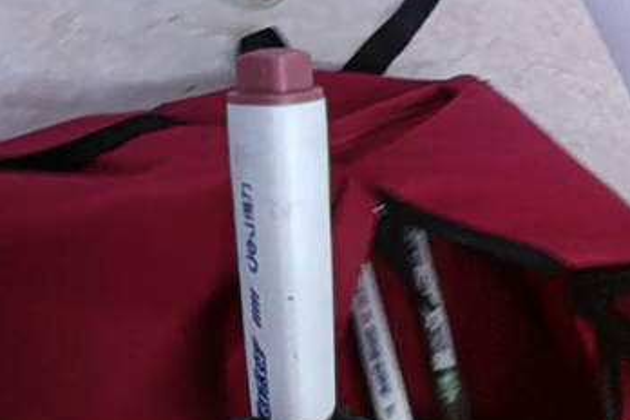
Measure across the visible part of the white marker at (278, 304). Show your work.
True span ≈ 1.2 cm
Opposite edges: (244, 306), (334, 303)
Apparent span = sqrt((334 - 244)^2 + (306 - 303)^2) = 90 px
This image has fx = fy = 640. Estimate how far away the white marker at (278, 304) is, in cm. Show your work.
Depth = focal length * true span / apparent span = 640 * 1.2 / 90 = 8.5 cm
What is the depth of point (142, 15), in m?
0.421
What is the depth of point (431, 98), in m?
0.332
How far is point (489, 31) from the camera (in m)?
0.569
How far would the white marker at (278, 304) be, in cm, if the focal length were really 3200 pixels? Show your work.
Depth = focal length * true span / apparent span = 3200 * 1.2 / 90 = 42.7 cm
